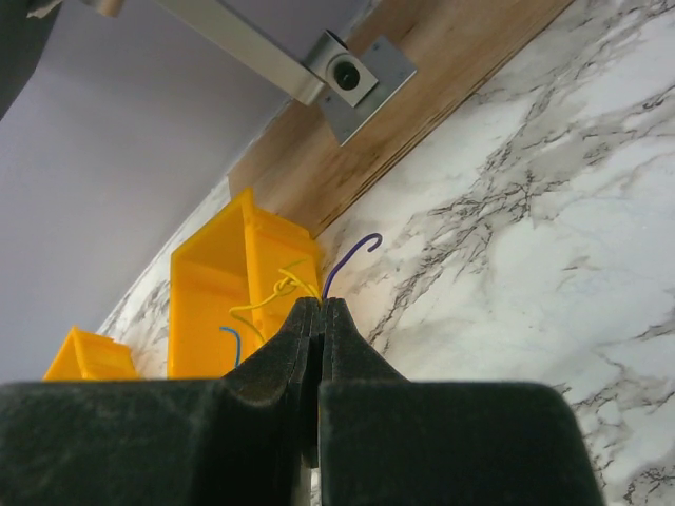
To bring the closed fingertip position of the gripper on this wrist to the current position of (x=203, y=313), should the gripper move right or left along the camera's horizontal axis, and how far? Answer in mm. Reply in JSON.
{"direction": "left", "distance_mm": 119}

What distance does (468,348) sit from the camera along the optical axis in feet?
0.834

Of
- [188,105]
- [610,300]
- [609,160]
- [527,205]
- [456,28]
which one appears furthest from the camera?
[188,105]

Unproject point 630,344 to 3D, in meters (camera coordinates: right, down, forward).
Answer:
(0.140, 0.043, 0.198)

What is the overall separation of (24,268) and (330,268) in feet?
1.837

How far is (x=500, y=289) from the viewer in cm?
25.5

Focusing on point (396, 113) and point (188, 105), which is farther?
point (188, 105)

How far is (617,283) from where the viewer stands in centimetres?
21.2

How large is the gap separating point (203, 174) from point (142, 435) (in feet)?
2.125

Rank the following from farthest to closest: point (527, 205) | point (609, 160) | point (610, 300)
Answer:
point (527, 205) > point (609, 160) > point (610, 300)

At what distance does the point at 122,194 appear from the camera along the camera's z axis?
0.615 metres

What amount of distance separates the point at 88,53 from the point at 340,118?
0.320 metres

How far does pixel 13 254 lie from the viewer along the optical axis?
24.57 inches

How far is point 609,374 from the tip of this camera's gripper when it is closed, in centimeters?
15.1

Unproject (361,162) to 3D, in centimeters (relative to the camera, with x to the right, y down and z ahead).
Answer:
(1.9, -8.5, 38.2)

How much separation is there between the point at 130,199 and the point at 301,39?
1.128ft

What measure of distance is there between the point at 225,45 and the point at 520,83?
0.787 feet

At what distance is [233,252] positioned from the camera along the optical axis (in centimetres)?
39.3

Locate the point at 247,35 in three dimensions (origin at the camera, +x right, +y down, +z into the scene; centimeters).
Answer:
(-7.8, -18.6, 34.7)

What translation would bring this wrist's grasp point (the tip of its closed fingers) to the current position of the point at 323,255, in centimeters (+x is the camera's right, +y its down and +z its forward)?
(-1.0, -1.9, 23.7)

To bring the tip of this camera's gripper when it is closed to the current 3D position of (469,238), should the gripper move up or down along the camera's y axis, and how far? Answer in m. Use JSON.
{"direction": "up", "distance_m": 0.031}

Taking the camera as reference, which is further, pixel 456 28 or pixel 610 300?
pixel 456 28

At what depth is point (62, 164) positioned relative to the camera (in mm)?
560

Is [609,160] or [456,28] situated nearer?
[609,160]

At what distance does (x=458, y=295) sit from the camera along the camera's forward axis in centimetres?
27.4

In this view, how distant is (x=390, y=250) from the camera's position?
0.331 meters

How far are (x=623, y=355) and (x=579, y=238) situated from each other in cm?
6.8
